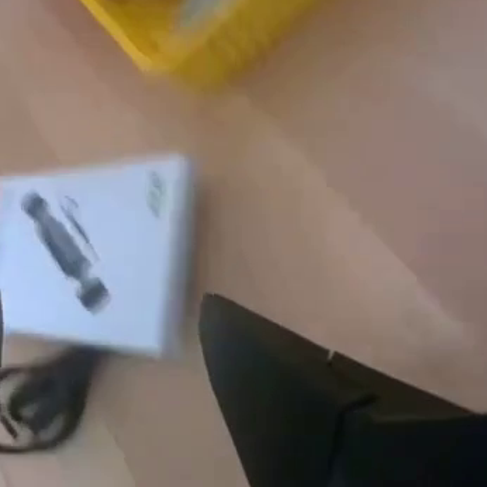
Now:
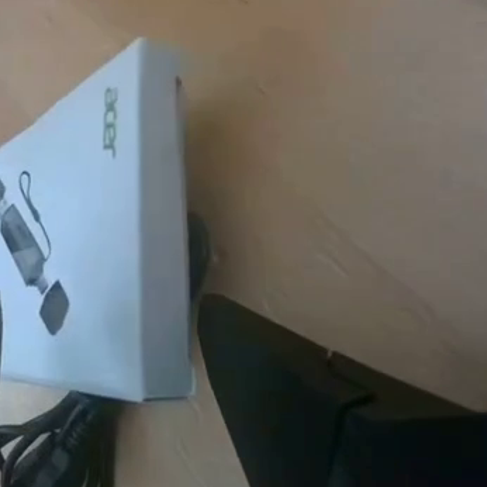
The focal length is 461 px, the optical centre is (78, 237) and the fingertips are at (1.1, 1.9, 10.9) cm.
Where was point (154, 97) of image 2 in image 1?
[187, 192]
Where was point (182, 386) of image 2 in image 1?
[179, 353]
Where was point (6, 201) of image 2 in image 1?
[45, 212]
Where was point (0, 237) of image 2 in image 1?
[35, 235]
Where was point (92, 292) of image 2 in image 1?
[131, 292]
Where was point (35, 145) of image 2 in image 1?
[84, 183]
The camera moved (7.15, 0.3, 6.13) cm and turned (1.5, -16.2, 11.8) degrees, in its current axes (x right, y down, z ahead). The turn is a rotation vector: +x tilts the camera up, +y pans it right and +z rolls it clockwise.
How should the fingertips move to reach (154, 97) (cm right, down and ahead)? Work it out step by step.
Match in image 1: (187, 192)
Lens distortion: small
Corrected for the turn = (187, 192) rotated by (-1.5, 16.2, -11.8) degrees = (325, 162)
Disparity in x = 325 - 154 = 171 px
Pixels from centre = 325 - 78 = 247 px
Depth = (focal length * move right - pixels from centre * move ahead) / disparity = (461 * 7.15 - 247 * 6.13) / 171 = (3296.15 - 1514.11) / 171 = 1782.04 / 171 = 10.4 cm
Right of the camera = (x - centre x) * depth / focal length = (154 - 78) * 10.4 / 461 = 1.7 cm
Down from the camera = (y - centre y) * depth / focal length = (97 - 237) * 10.4 / 461 = -3.2 cm
Offset = (right, down, depth) - fingertips = (1.7, -3.2, 10.4) - (1.1, 1.9, 10.9) = (0.6, -5.1, -0.5) cm
Between the fingers? no
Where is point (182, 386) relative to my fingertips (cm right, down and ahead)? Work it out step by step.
Match in image 1: (179, 353)
Lens distortion: small
Corrected for the turn = (179, 353) rotated by (-1.5, 16.2, -11.8) degrees = (356, 340)
Disparity in x = 356 - 182 = 174 px
Pixels from centre = 356 - 78 = 278 px
Depth = (focal length * move right - pixels from centre * move ahead) / disparity = (461 * 7.15 - 278 * 6.13) / 174 = (3296.15 - 1704.14) / 174 = 1592.01 / 174 = 9.1 cm
Right of the camera = (x - centre x) * depth / focal length = (182 - 78) * 9.1 / 461 = 2.1 cm
Down from the camera = (y - centre y) * depth / focal length = (386 - 237) * 9.1 / 461 = 2.9 cm
Offset = (right, down, depth) - fingertips = (2.1, 2.9, 9.1) - (1.1, 1.9, 10.9) = (1.0, 1.0, -1.8) cm
Between the fingers? yes
